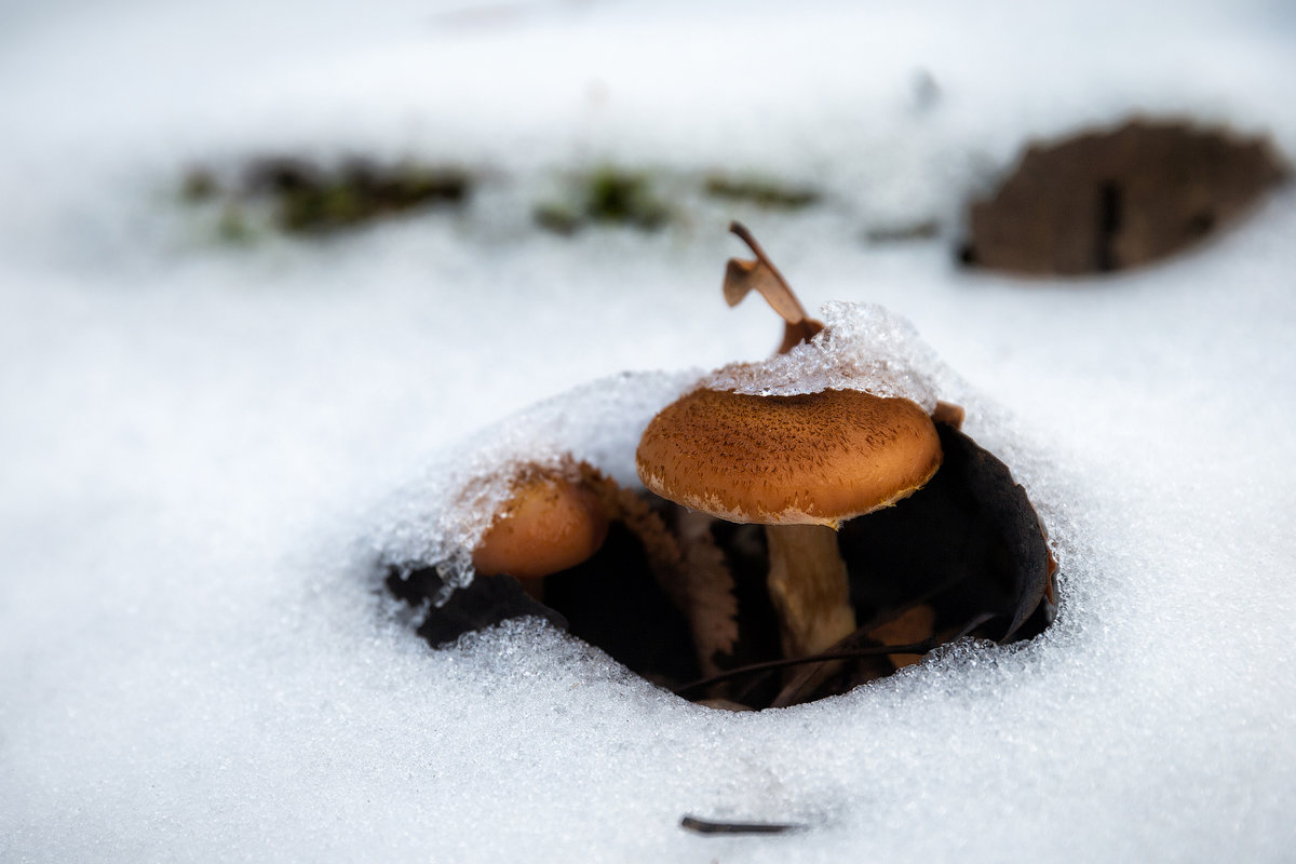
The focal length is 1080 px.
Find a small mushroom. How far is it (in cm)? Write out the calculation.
Position in the image: (792, 482)
Endpoints: (649, 422), (893, 502)
Span in the image = sqrt((893 - 649)^2 + (502 - 422)^2) = 257 px
True span ≈ 3.8 cm
Distance from the camera = focal length * true span / span in the image = 1080 * 3.8 / 257 = 16.0 cm
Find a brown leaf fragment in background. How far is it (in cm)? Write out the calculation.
Position in the image: (1117, 197)
Endpoints: (970, 235), (1278, 158)
Span in the image = sqrt((1278 - 970)^2 + (235 - 158)^2) = 317 px
True span ≈ 6.9 cm
Distance from the camera = focal length * true span / span in the image = 1080 * 6.9 / 317 = 23.5 cm
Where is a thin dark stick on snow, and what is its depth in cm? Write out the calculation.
Position in the image: (734, 826)
Endpoints: (679, 824), (801, 829)
Span in the image = sqrt((801 - 679)^2 + (829 - 824)^2) = 122 px
True span ≈ 1.5 cm
Distance from the camera = focal length * true span / span in the image = 1080 * 1.5 / 122 = 13.3 cm
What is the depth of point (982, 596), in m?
0.18
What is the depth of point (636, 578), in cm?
19.4
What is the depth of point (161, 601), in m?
0.18
